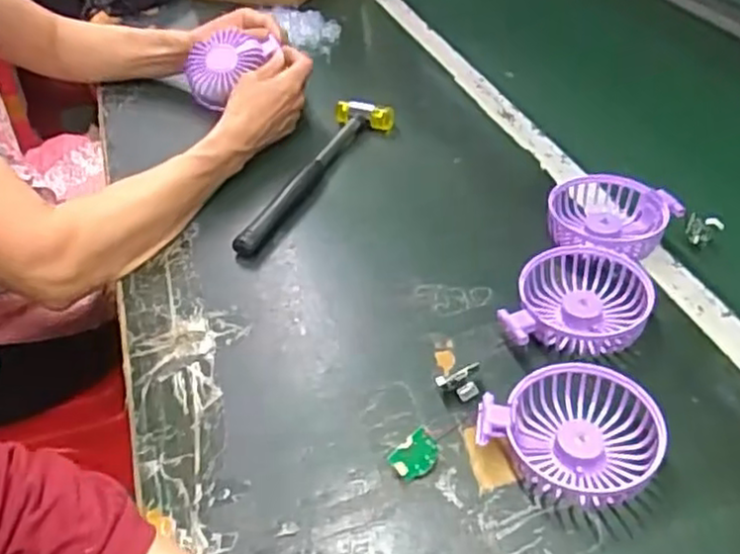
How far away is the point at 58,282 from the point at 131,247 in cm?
6.6

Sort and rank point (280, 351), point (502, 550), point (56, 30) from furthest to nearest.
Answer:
point (56, 30) → point (280, 351) → point (502, 550)

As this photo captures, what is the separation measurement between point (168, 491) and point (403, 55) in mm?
627

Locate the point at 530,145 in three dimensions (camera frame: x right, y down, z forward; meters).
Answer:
(0.159, -0.130, 0.698)

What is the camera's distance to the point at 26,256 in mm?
556

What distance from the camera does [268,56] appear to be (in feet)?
2.42

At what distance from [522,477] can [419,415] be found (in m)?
0.08

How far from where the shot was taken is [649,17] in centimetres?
105.0

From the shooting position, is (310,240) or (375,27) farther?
(375,27)

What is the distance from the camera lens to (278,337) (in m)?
0.54

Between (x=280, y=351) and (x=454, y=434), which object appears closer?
(x=454, y=434)

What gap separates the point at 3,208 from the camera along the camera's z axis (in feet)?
1.77

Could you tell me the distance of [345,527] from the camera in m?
0.43

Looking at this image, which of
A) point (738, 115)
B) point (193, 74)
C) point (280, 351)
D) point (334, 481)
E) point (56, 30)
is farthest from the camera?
point (738, 115)

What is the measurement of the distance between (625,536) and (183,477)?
275 millimetres

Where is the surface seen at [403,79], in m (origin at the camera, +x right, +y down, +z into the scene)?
(0.039, -0.235, 0.835)

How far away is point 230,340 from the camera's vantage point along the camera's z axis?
545 mm

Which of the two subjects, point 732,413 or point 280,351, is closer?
point 732,413

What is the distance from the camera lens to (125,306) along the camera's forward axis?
581 millimetres

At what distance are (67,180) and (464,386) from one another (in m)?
0.60

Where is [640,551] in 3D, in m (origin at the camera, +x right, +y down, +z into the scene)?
(0.151, 0.153, 0.399)

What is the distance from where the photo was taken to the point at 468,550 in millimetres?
408

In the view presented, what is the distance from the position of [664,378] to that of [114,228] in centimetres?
44.2
